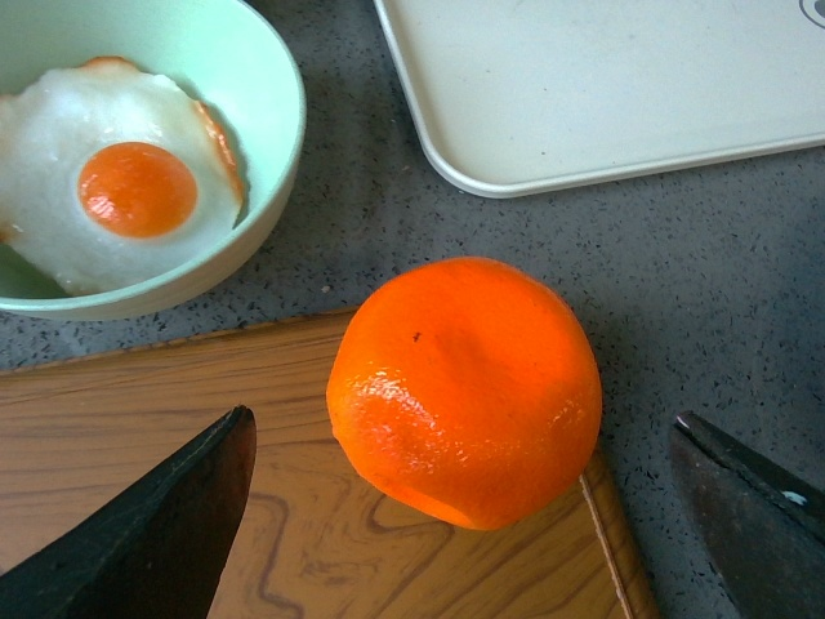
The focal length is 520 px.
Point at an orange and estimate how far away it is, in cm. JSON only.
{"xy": [465, 387], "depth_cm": 11.6}
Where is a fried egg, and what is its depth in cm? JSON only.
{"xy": [121, 186], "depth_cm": 17.1}
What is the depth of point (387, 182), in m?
0.22
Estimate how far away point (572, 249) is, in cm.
22.2
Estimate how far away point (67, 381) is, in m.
0.16
